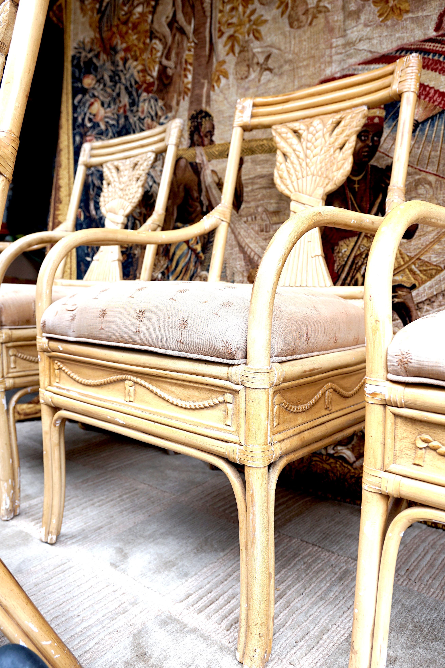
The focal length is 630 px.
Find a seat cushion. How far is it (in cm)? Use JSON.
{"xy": [204, 321], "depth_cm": 102.1}
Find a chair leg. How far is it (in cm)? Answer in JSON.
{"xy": [271, 548], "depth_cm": 103.3}
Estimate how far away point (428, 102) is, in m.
1.539
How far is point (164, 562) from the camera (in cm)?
133.0
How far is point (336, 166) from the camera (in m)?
1.517
